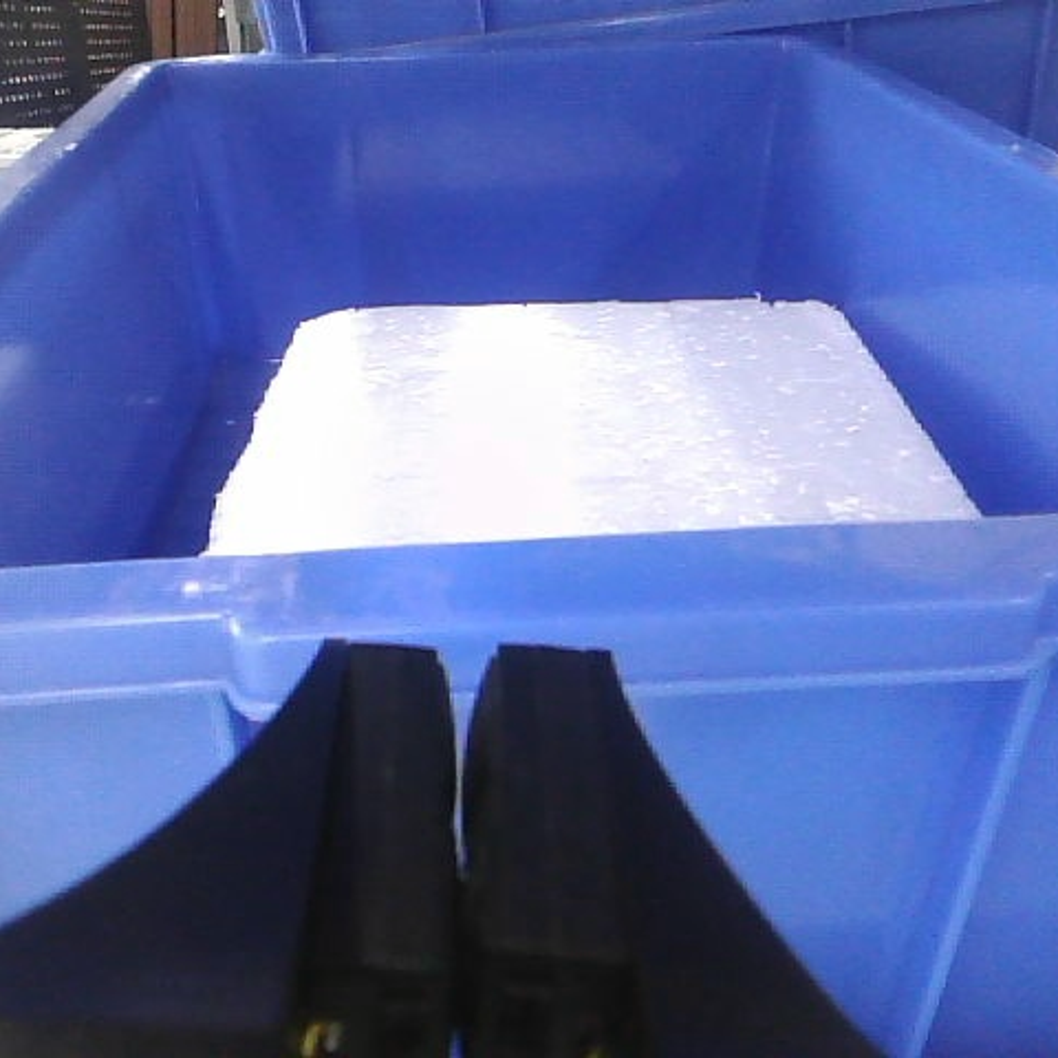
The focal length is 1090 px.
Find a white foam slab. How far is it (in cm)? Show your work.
Location: (587, 419)
Edge pixels: (253, 434), (904, 403)
Apparent size = √((904 − 253)² + (434 − 403)²) = 652 px
Real size ≈ 23.8 cm
Depth = focal length × real size ÷ apparent size = 1090 × 23.8 ÷ 652 = 39.8 cm
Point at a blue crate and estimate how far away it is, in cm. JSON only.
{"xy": [479, 596], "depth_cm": 15.1}
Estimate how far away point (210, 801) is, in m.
0.09
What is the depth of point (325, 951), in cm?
7.4
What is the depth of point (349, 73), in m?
0.56
